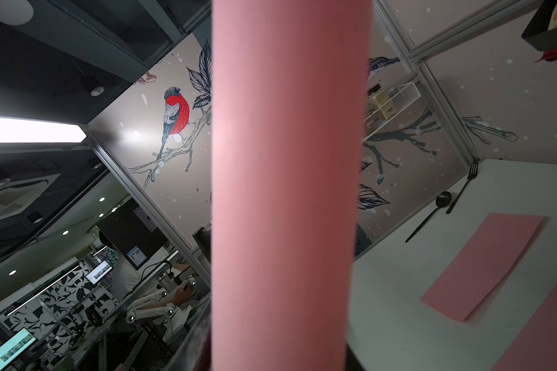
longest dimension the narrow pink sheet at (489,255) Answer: 0.303 m
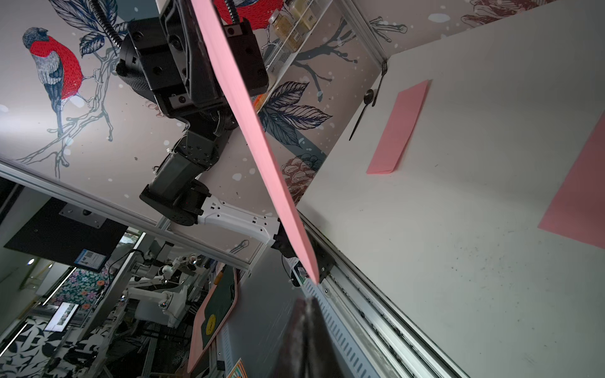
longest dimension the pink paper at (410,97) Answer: 0.305 m
